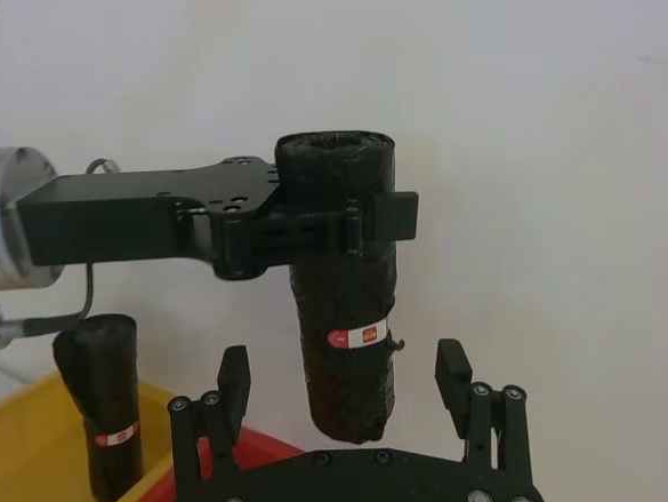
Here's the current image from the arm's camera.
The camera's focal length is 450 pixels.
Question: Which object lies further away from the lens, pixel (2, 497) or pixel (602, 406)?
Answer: pixel (2, 497)

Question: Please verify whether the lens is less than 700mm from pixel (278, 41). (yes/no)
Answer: Yes.

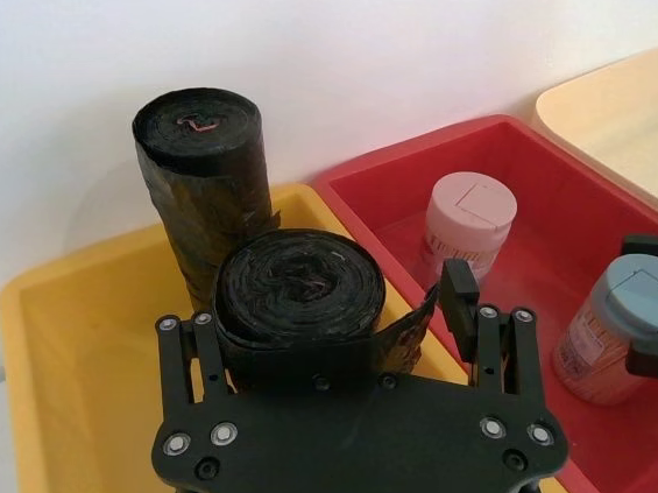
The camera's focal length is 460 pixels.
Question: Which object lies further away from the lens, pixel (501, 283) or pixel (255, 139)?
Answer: pixel (501, 283)

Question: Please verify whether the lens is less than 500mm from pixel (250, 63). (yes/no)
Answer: Yes.

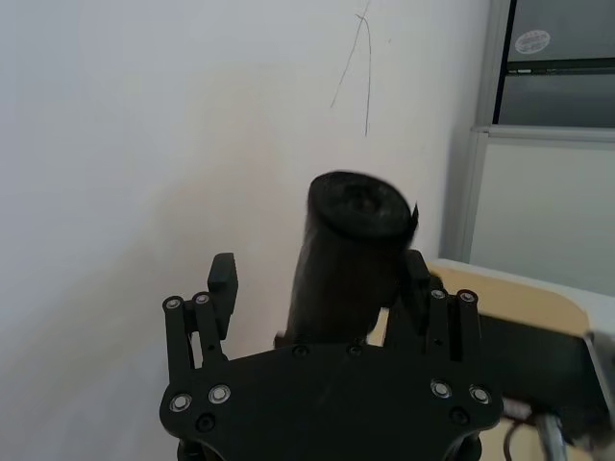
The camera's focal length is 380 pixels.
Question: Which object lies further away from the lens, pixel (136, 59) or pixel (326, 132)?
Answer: pixel (326, 132)

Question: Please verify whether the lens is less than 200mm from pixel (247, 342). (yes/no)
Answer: No.

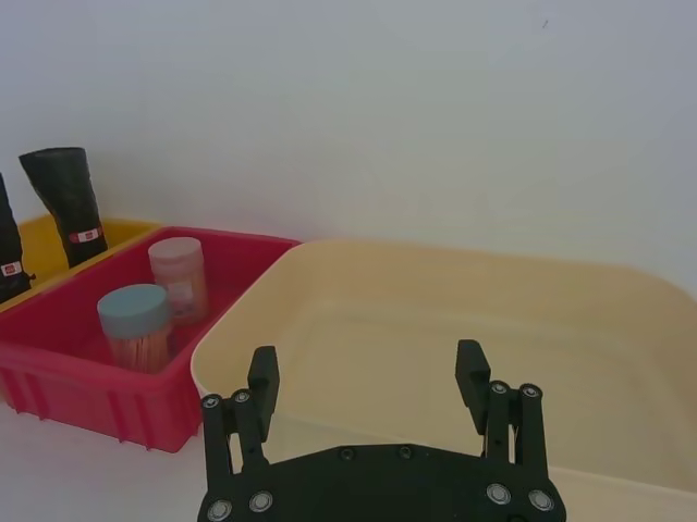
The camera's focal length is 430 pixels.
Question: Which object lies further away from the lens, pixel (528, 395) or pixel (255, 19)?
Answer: pixel (255, 19)

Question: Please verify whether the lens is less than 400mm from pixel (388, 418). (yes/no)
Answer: Yes.

